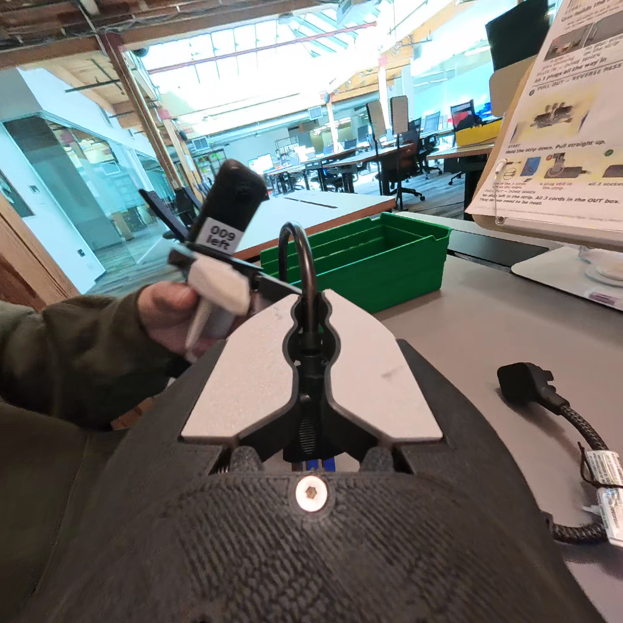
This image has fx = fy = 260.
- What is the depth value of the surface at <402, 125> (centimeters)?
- Approximately 278.1 cm.
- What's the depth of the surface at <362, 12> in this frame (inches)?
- Approximately 163.4 in.
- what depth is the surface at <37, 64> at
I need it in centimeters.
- Approximately 354.2 cm.
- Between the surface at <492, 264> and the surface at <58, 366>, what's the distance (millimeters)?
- Approximately 646 mm.
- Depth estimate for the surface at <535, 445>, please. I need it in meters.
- Approximately 0.214 m.
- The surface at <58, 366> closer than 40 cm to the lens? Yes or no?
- Yes.
